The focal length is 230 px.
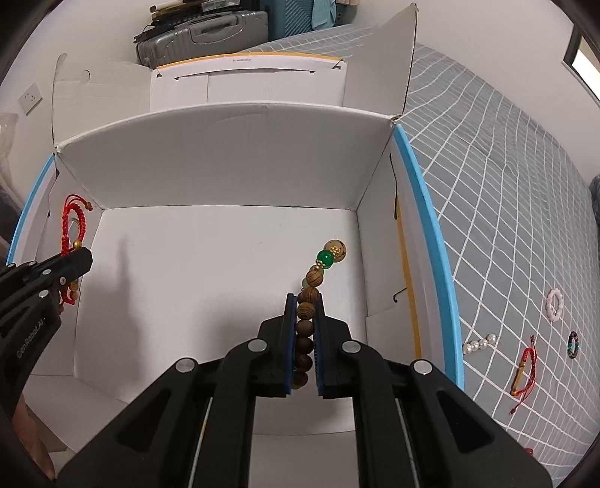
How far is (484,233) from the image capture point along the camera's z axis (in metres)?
0.261

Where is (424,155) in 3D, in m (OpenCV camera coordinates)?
(0.192, -0.146, 0.323)

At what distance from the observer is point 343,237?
22.9 cm

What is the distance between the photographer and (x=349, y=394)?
2.51 inches

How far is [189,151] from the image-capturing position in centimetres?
16.3

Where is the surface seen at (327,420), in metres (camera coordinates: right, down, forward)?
(0.017, 0.148, 0.153)

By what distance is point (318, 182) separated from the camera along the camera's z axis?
20.7 centimetres

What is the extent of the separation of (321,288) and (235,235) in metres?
0.097

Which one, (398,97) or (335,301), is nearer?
(398,97)

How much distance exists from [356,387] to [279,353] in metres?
0.030

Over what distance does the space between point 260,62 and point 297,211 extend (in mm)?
269

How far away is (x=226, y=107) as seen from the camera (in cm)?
13.2

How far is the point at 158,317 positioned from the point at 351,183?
0.221 meters

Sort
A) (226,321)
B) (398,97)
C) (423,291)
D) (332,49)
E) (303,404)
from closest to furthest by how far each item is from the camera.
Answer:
(423,291), (398,97), (303,404), (226,321), (332,49)

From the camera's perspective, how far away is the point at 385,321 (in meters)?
0.157

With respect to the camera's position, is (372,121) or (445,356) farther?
(372,121)

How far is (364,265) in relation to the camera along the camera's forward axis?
214mm
